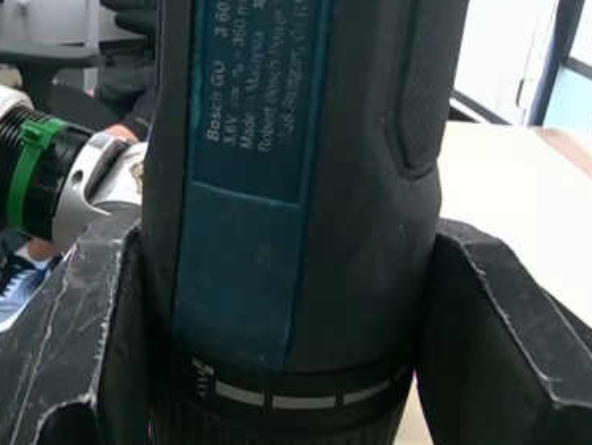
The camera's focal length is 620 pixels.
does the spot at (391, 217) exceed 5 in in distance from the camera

no

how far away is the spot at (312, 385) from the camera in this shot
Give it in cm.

Depth: 8 cm.

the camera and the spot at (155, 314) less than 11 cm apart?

yes

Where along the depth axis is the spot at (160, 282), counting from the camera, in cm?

It's roughly 8 cm from the lens.

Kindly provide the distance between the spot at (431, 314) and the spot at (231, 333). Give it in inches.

About 1 in apart.

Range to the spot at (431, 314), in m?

Approximately 0.08 m.

